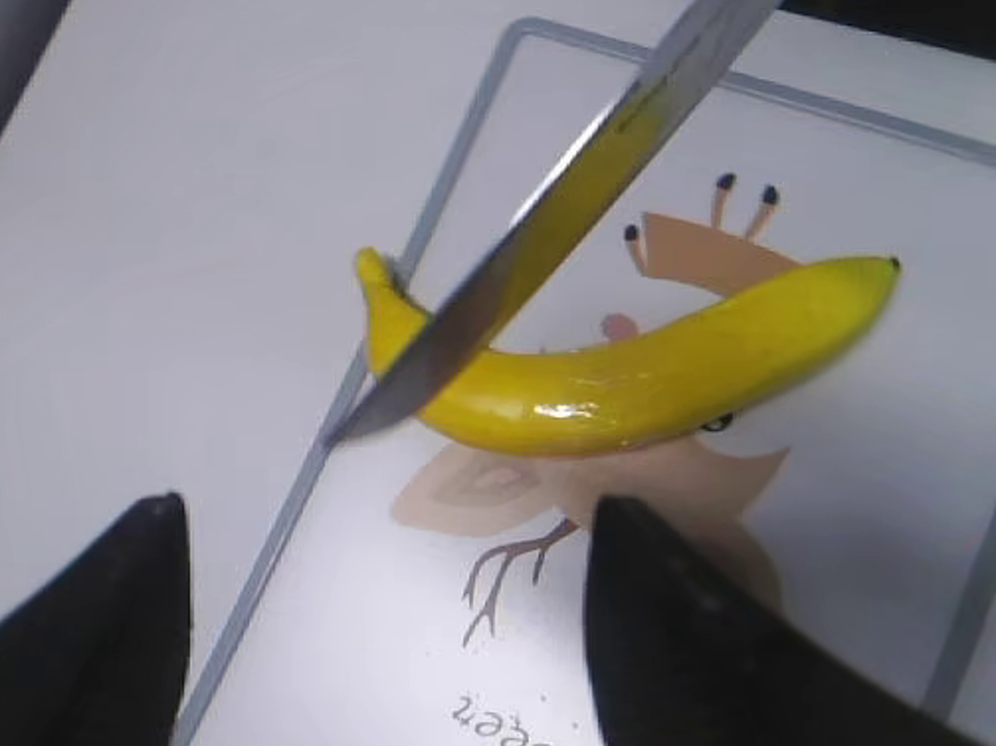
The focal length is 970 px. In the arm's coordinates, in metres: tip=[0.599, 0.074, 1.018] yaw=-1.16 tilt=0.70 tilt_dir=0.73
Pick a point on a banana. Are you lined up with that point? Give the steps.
Banana: pixel (654, 384)
Where the gripper would land if lowered vertically: (549, 604)
Offset right in the picture ≈ 0.039 m
Offset up in the picture ≈ 0.068 m
Picture right, in the arm's axes = (cos(yaw), sin(yaw)) = (cos(-1.16), sin(-1.16)) = (0.399, -0.917)
Picture up, in the arm's axes = (-sin(yaw), cos(yaw)) = (0.917, 0.399)
Move = offset right × picture right + offset up × picture up = 0.039 × (0.399, -0.917) + 0.068 × (0.917, 0.399) = (0.078, -0.009) m
New position = tip + move = (0.599, 0.074) + (0.078, -0.009) = (0.677, 0.065) m
Length of the move = √(0.078² + (-0.009)²) = 0.079 m
Lined up (within 0.02 m)? 0.079 ≥ 0.02, so no
